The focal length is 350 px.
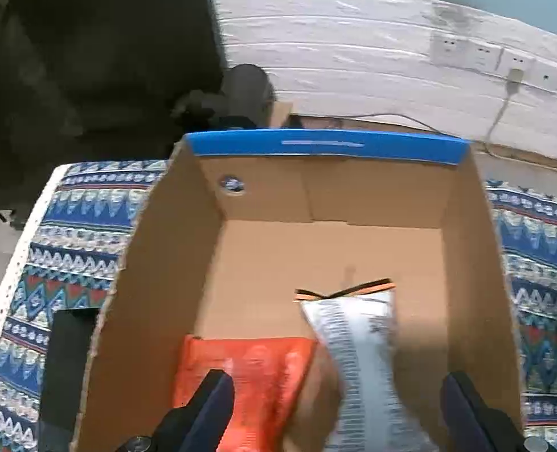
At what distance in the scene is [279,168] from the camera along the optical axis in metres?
0.285

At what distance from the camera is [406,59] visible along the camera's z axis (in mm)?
725

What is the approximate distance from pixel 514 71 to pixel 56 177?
93.4cm

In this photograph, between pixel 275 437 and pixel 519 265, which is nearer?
pixel 275 437

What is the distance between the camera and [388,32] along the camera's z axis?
2.235 ft

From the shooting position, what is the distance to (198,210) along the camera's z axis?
0.979 ft

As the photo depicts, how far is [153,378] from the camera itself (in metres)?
0.214

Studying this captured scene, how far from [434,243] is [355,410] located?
7.24 inches

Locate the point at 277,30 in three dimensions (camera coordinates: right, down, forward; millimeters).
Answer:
(-21, -472, 747)

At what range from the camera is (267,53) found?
0.804 m

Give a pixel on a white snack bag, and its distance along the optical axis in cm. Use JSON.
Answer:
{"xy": [367, 371], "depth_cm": 18.7}

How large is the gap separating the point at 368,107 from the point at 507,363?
835mm

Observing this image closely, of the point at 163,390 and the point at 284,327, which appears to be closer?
the point at 163,390

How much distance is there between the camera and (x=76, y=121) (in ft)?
1.497

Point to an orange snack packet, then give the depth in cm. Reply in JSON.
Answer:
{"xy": [253, 411], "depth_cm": 20.7}

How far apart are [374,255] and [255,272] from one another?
0.108 m

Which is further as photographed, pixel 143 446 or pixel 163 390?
pixel 163 390

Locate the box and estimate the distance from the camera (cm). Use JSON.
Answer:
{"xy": [486, 263], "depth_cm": 18.5}

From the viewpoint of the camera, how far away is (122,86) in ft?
1.738

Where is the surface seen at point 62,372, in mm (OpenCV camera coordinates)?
(-226, 133, 283)
